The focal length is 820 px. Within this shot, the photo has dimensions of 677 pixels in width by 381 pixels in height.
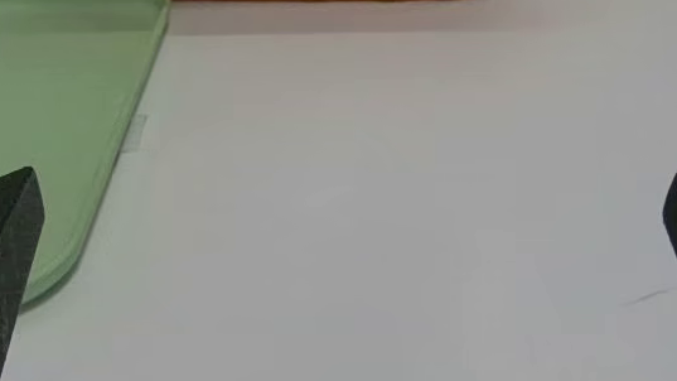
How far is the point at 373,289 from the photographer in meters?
0.285

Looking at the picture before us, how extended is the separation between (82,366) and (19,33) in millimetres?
254

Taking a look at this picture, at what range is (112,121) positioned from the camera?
0.370 metres

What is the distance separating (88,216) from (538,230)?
17.0cm

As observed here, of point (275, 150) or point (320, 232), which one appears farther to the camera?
point (275, 150)

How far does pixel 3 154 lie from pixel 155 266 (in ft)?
0.347

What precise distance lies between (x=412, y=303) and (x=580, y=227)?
7.8cm

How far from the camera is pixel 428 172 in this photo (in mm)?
344

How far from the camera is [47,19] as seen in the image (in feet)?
1.498

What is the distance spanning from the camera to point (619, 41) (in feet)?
1.453

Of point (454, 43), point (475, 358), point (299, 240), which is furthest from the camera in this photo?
point (454, 43)

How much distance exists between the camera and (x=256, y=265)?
295mm

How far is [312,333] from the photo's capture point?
268mm

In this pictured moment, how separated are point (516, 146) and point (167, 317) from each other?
170 mm

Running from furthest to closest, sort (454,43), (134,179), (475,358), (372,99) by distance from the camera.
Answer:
(454,43)
(372,99)
(134,179)
(475,358)

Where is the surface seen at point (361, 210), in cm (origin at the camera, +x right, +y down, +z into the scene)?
(0.8, 0.8, 32.2)

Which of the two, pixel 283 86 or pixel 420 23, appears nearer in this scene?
pixel 283 86

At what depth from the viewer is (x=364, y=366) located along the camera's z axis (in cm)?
25.6

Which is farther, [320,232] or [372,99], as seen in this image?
[372,99]

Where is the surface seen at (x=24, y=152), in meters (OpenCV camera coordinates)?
(-0.137, -0.017, 0.349)

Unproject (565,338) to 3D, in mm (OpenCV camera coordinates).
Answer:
(73, 48, 268)

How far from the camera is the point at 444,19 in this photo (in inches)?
18.23

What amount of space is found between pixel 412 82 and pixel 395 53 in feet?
0.104
